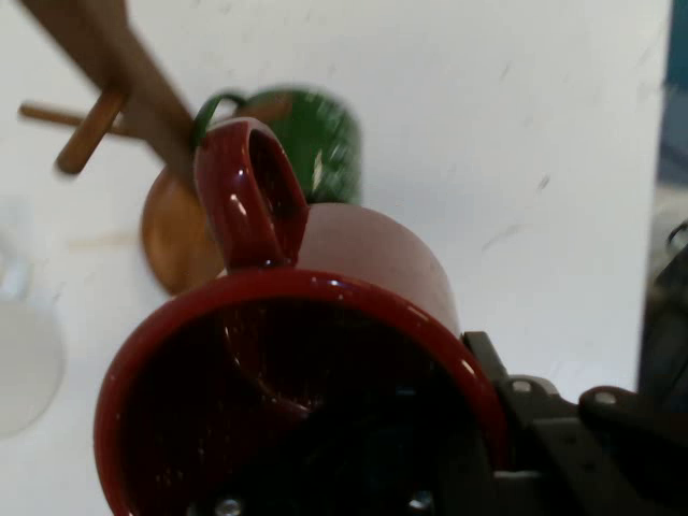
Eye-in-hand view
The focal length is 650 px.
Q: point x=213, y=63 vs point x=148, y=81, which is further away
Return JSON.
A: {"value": "point x=213, y=63"}
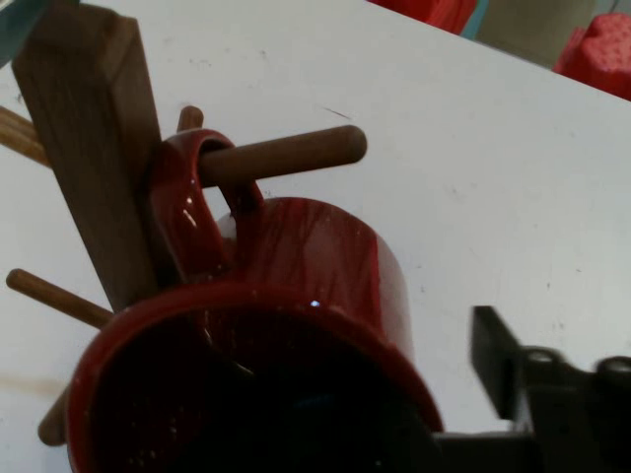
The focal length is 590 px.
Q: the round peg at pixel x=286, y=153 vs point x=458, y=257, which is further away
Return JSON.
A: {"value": "point x=458, y=257"}
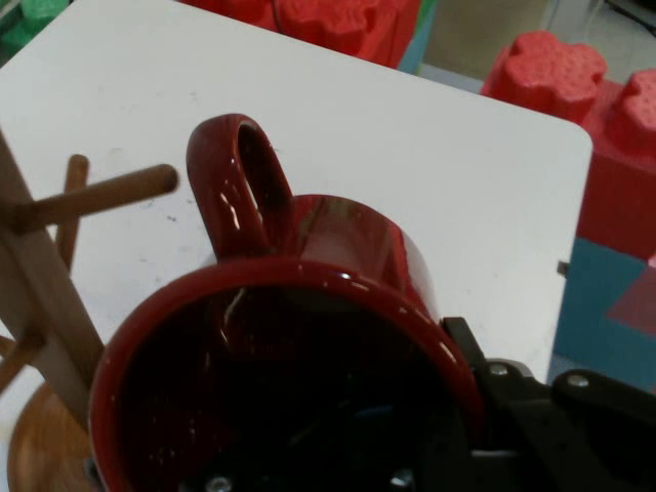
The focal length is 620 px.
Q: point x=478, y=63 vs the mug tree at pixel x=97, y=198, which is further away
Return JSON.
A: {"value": "point x=478, y=63"}
